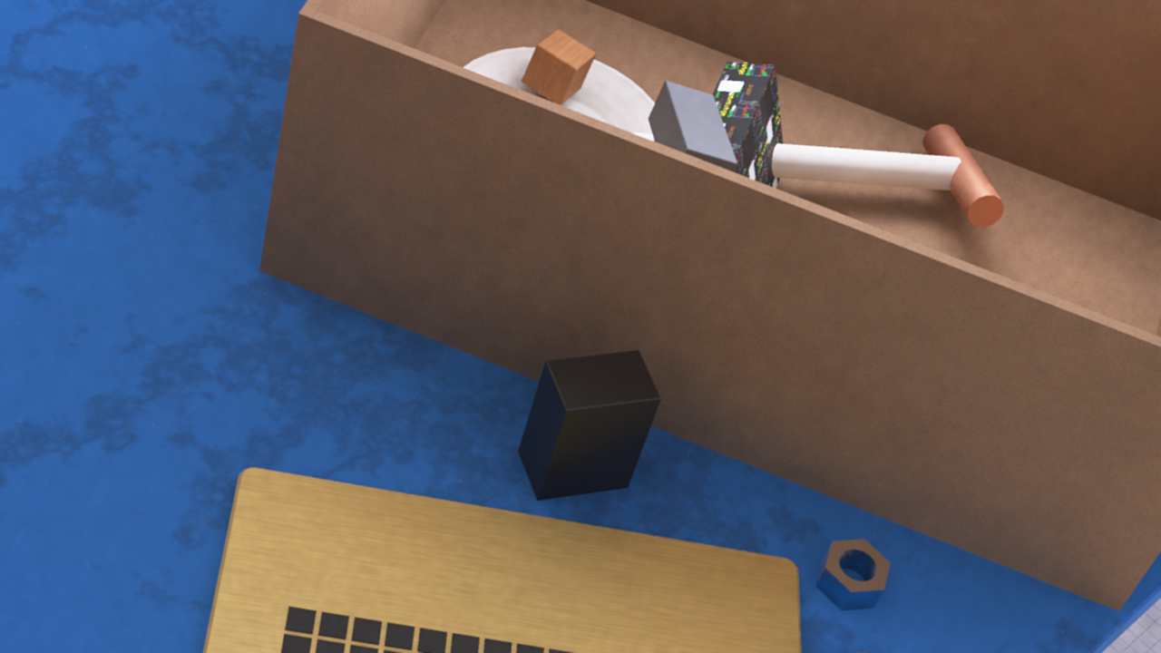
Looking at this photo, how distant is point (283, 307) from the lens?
4.516 ft

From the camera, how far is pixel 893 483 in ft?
4.401

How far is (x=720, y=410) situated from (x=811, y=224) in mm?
173

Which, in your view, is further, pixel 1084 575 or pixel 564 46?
pixel 564 46

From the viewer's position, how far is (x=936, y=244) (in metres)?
1.552

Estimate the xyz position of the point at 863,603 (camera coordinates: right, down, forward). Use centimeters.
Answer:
(17.5, 17.1, 130.5)

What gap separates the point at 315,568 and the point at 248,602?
0.047 m

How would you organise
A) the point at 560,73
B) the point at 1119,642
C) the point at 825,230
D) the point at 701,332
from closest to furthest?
the point at 825,230 < the point at 701,332 < the point at 560,73 < the point at 1119,642

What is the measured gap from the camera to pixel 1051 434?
1.272 metres

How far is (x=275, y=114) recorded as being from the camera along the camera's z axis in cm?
149.8

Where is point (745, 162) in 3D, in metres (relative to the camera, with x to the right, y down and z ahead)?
(0.113, -0.112, 1.446)

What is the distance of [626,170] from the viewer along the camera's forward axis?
48.73 inches

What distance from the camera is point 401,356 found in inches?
53.91

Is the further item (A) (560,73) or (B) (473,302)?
(A) (560,73)

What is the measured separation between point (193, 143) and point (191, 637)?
15.98 inches

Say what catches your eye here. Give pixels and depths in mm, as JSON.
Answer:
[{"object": "box", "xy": [588, 424], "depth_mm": 1268}, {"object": "nut", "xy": [858, 562], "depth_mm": 1323}]

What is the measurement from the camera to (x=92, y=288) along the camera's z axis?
1352mm

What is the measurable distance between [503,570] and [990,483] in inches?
12.22
